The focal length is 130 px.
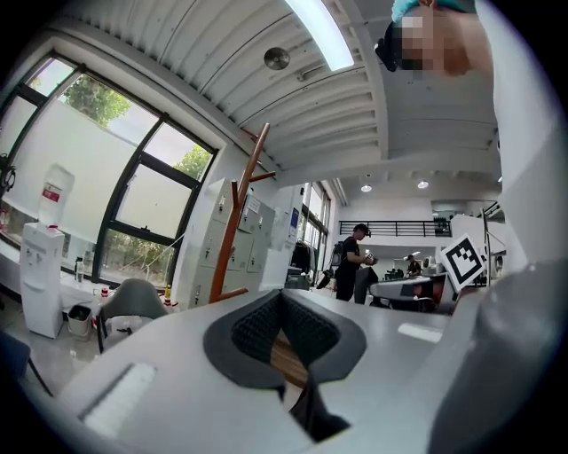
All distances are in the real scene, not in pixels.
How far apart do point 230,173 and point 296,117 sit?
48.82 inches

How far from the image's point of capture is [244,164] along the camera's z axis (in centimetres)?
207.8

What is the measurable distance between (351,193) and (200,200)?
22.915 ft

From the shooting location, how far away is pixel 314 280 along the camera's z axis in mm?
5233

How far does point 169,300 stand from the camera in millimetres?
1046

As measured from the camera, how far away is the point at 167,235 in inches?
54.59

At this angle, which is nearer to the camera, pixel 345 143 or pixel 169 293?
pixel 169 293

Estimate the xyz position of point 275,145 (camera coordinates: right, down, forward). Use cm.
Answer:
(-10.1, -135.2, 209.7)

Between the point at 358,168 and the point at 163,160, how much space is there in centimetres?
276.2

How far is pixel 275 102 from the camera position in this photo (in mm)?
1325

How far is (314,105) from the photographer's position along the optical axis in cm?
128.1

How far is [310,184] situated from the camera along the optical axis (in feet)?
15.225

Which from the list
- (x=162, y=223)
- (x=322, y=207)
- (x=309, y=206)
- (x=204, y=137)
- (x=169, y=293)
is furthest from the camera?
(x=322, y=207)

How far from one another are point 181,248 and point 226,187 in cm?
100.3

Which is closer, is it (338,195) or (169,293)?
(169,293)

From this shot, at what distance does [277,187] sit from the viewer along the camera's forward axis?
2.776 meters

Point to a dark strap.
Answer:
(311, 412)

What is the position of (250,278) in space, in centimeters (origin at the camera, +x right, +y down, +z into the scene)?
(-38.4, 68.0, 158.3)
